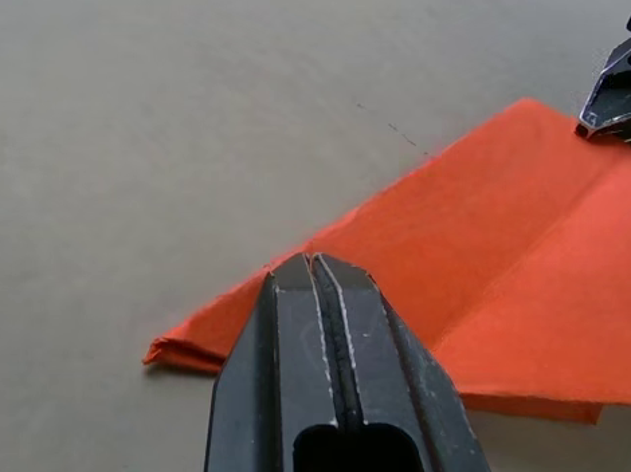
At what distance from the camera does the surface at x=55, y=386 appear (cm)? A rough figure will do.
8 centimetres
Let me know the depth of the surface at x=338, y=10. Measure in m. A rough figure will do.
0.17 metres
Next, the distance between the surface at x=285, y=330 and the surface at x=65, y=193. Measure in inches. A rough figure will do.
2 inches
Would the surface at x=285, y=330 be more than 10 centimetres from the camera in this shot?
no
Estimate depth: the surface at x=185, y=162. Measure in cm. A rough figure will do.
11 centimetres
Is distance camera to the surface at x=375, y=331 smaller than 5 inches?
yes
